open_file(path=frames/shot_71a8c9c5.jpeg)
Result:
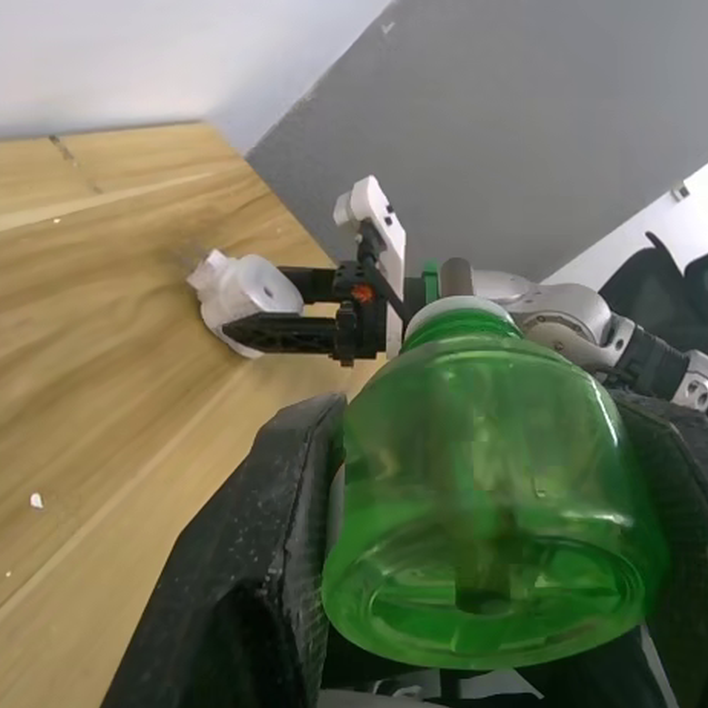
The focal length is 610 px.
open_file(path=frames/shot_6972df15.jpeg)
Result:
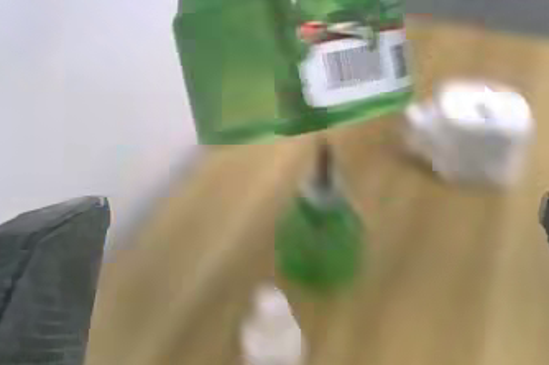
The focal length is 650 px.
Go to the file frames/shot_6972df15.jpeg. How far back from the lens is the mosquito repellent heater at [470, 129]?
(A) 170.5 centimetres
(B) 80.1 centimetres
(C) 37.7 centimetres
C
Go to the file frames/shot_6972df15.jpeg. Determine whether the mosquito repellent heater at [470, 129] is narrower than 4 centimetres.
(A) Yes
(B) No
B
